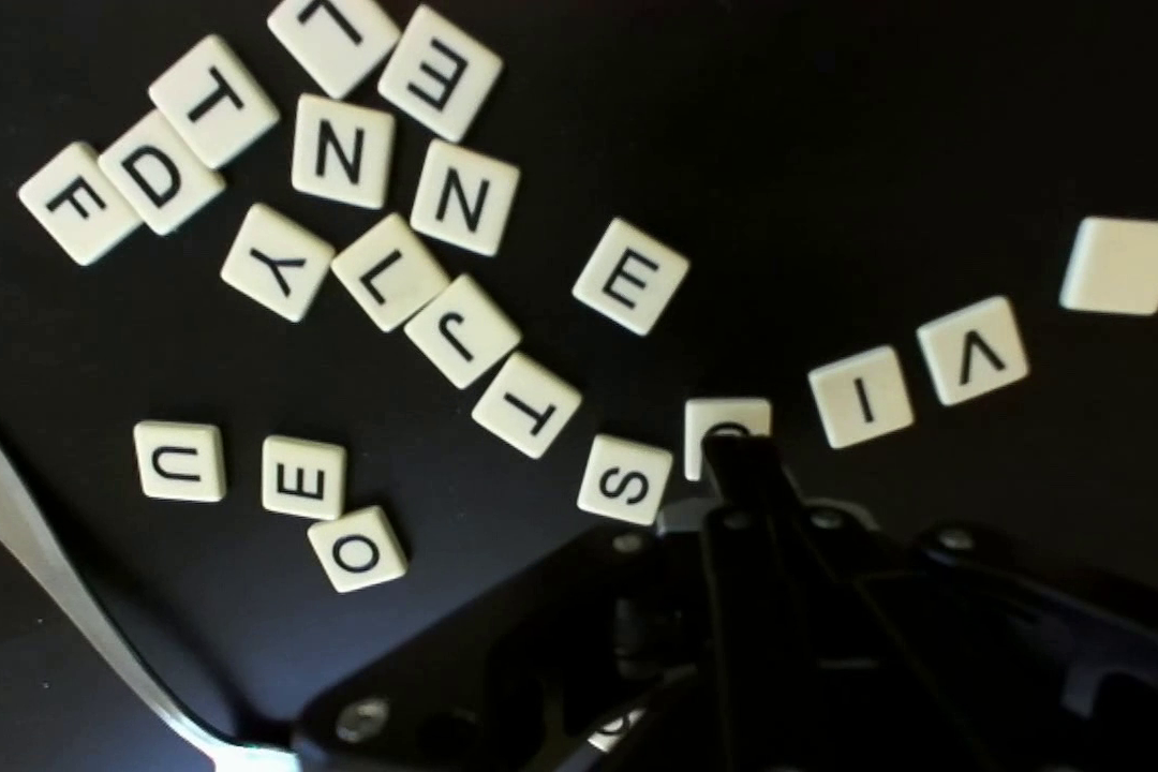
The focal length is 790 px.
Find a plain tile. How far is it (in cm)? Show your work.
Position in the image: (1122, 266)
Edges: (1118, 314), (1125, 219)
Span in pixels = sqrt((1125 - 1118)^2 + (314 - 219)^2) = 95 px
Real span ≈ 2.0 cm
Distance = focal length * real span / span in pixels = 790 * 2.0 / 95 = 16.6 cm
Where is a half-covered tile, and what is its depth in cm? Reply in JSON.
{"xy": [726, 413], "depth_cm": 17.7}
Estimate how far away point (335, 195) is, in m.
0.164
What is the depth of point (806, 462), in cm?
18.1
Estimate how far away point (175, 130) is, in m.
0.160
